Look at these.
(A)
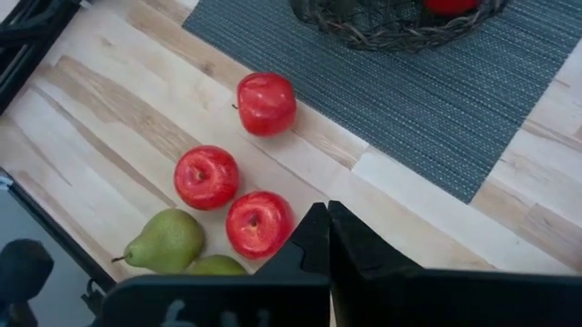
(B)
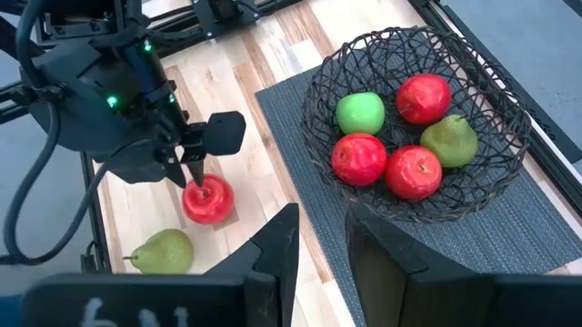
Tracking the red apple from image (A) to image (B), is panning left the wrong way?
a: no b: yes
b
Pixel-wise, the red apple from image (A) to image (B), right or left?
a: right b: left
a
